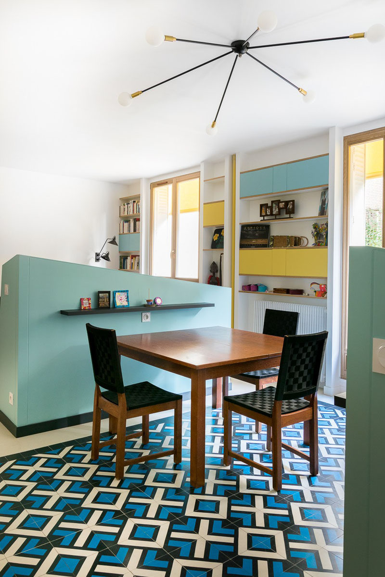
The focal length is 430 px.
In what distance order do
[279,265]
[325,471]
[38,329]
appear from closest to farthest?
1. [325,471]
2. [38,329]
3. [279,265]

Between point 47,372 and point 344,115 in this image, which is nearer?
point 47,372

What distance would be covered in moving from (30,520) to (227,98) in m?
3.63

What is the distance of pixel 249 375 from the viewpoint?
351 centimetres

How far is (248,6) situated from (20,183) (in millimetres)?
5357

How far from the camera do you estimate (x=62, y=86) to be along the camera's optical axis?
149 inches

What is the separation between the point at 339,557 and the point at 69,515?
137cm

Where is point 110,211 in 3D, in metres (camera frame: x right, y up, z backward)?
(-1.52, 1.43, -8.03)

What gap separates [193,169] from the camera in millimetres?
6730

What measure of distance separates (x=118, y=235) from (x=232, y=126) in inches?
159

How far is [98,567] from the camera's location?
6.30 ft

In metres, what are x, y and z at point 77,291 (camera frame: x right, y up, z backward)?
(-0.97, -0.02, -3.64)

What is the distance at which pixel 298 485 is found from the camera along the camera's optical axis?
270 centimetres

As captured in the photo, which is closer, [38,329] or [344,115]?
[38,329]

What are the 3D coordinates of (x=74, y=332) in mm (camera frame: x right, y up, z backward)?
(-1000, -369, -3646)

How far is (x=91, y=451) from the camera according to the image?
2980 millimetres

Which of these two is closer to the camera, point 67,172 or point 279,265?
point 279,265

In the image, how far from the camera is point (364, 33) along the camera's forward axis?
7.68ft

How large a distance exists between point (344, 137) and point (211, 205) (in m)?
2.12

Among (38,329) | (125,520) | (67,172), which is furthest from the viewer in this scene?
(67,172)

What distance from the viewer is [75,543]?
208 cm

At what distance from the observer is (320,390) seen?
16.1 feet

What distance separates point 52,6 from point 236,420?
3.35 m
